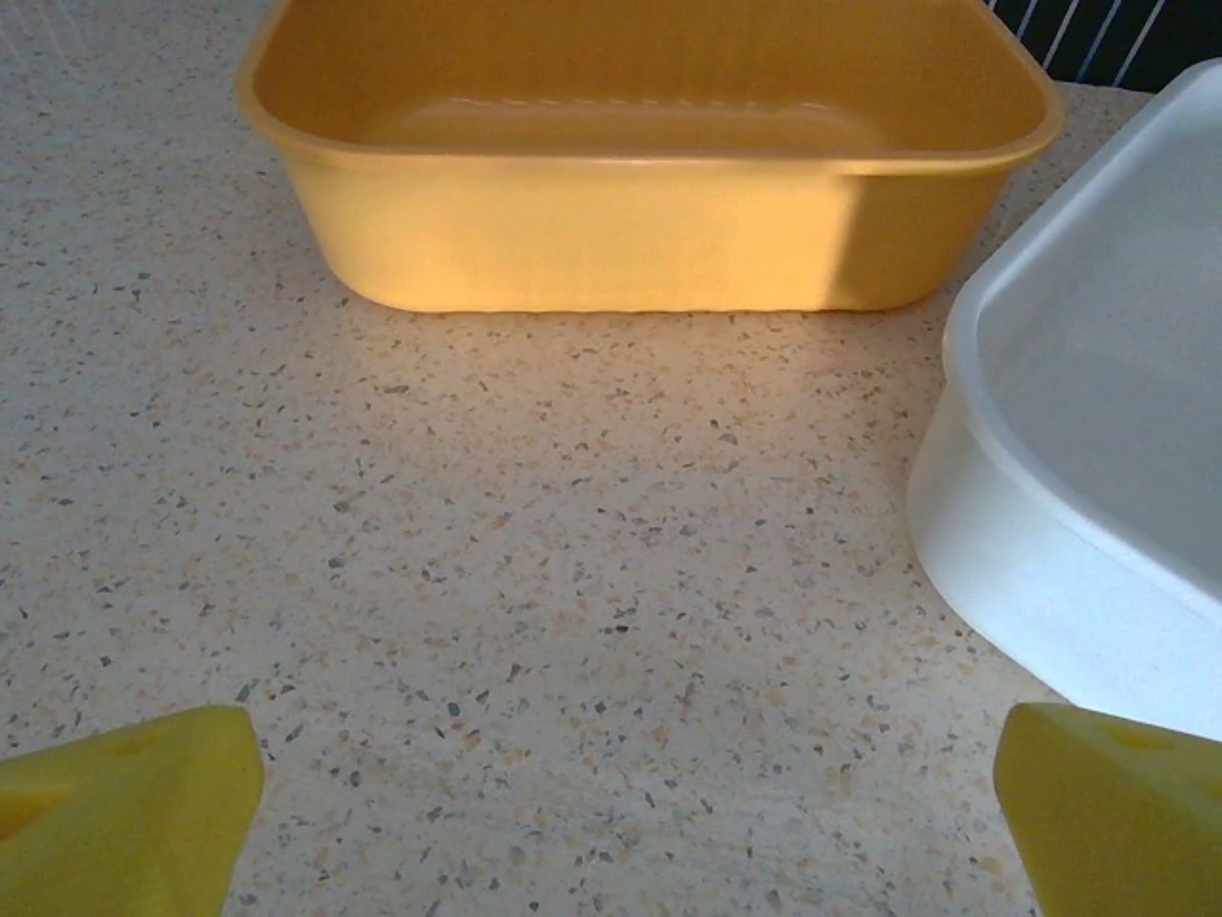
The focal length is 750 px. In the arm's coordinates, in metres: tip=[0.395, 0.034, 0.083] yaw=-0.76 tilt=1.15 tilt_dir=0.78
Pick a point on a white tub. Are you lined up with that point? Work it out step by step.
White tub: pixel (1070, 593)
Going straight down, the gripper lands at: (603, 872)
Error right in the image ≈ 0.092 m
Error up in the image ≈ 0.042 m
Image right, in the arm's axes = (cos(yaw), sin(yaw)) = (cos(-0.76), sin(-0.76)) = (0.725, -0.689)
Image up, in the arm's axes = (-sin(yaw), cos(yaw)) = (0.689, 0.725)
Move = error right × image right + error up × image up = 0.092 × (0.725, -0.689) + 0.042 × (0.689, 0.725) = (0.096, -0.033) m
Target = tip + move = (0.395, 0.034) + (0.096, -0.033) = (0.491, 0.001) m
Length of the move = √(0.096² + (-0.033)²) = 0.102 m
Lined up (within 0.02 m)? 0.102 ≥ 0.02, so no
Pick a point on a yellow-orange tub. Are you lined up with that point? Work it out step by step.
Yellow-orange tub: pixel (631, 230)
Going straight down, the gripper lands at: (603, 872)
Error right in the image ≈ 0.005 m
Error up in the image ≈ 0.155 m
Image right, in the arm's axes = (cos(yaw), sin(yaw)) = (cos(-0.76), sin(-0.76)) = (0.725, -0.689)
Image up, in the arm's axes = (-sin(yaw), cos(yaw)) = (0.689, 0.725)
Move = error right × image right + error up × image up = 0.005 × (0.725, -0.689) + 0.155 × (0.689, 0.725) = (0.110, 0.109) m
Target = tip + move = (0.395, 0.034) + (0.110, 0.109) = (0.505, 0.143) m
Length of the move = √(0.110² + 0.109²) = 0.155 m
Lined up (within 0.02 m)? 0.155 ≥ 0.02, so no
